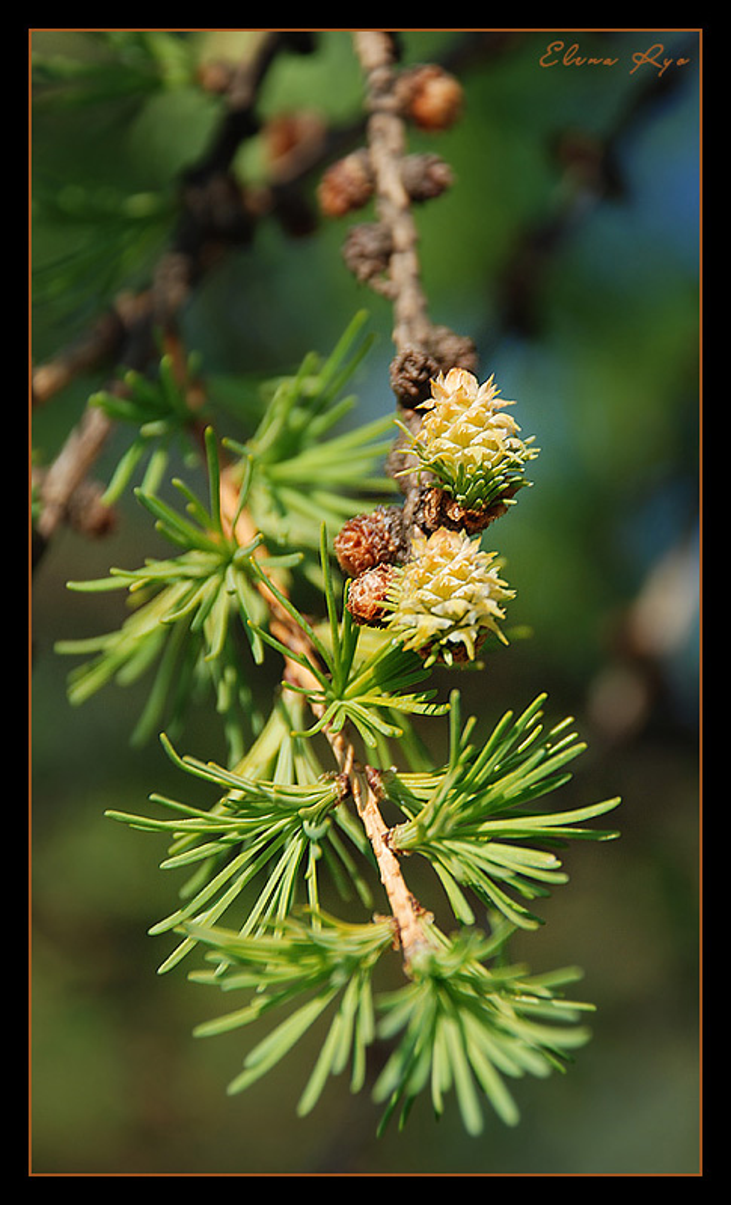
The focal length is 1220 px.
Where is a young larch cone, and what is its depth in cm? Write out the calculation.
Location: (471, 442)
Edge pixels: (440, 374), (499, 502)
Apparent span = √((499 − 440)² + (502 − 374)²) = 141 px
True span ≈ 1.5 cm
Depth = focal length × true span ÷ apparent span = 1220 × 1.5 ÷ 141 = 13.0 cm
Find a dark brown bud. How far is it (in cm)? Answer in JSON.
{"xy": [454, 514], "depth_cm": 13.5}
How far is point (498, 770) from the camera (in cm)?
13.4
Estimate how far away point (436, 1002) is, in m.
0.12
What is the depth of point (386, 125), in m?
0.17
